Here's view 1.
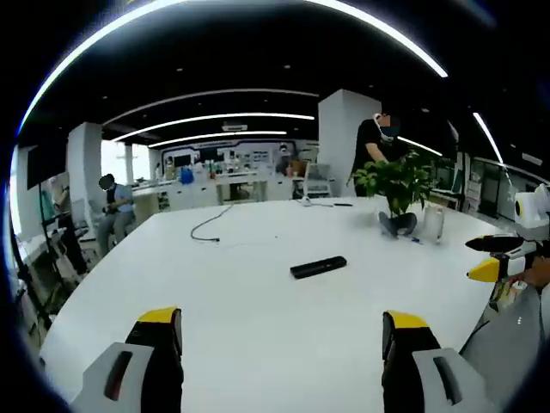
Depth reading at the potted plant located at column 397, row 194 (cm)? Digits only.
62.8
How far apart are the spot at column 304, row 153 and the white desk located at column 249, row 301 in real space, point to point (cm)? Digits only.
601.7
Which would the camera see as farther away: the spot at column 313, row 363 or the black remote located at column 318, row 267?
black remote located at column 318, row 267
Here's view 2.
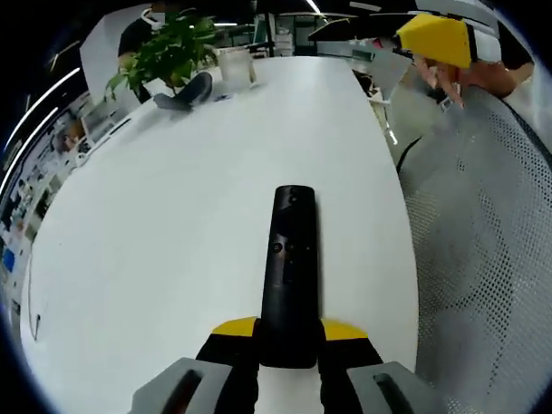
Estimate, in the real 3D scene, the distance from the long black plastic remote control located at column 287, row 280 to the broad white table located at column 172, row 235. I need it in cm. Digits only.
13.6
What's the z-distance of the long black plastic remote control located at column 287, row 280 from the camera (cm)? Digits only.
11.4
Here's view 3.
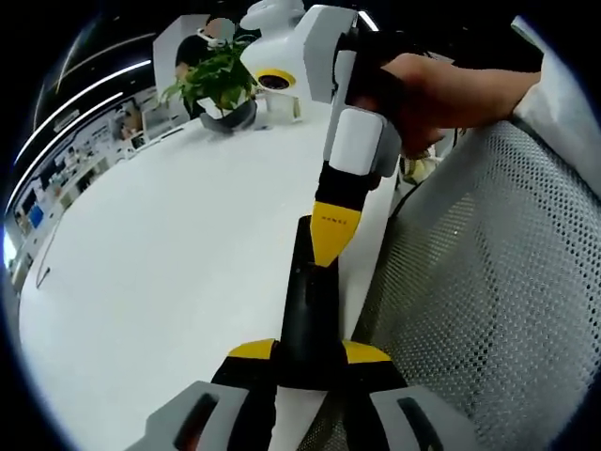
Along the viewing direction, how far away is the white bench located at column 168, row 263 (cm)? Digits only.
17.3
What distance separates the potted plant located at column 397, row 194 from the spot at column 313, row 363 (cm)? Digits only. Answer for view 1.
67.4
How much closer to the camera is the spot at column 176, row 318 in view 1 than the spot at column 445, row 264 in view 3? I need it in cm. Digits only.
3.4
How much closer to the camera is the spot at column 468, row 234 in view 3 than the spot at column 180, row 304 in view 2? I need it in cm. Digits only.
3.1
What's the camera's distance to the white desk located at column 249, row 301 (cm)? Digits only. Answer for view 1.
33.2
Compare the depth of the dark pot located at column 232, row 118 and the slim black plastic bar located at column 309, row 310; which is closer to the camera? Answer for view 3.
slim black plastic bar
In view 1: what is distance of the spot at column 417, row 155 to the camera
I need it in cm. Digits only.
57.7
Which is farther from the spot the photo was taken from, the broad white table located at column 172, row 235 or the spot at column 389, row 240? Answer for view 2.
broad white table located at column 172, row 235
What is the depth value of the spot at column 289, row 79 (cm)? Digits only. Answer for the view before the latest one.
51.2
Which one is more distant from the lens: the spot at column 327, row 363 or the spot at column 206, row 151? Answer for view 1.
spot at column 206, row 151
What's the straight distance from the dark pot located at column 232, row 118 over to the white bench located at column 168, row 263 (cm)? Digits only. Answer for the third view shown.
51.4
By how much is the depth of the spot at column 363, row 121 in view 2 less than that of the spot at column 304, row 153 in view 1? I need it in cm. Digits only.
550.5
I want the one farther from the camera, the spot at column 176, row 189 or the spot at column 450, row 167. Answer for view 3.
spot at column 176, row 189
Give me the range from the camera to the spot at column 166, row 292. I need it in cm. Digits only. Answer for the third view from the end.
33.0
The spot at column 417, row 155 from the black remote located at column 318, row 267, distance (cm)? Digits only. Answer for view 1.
63.0
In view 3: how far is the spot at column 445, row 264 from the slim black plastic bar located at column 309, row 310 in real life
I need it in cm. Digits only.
9.9
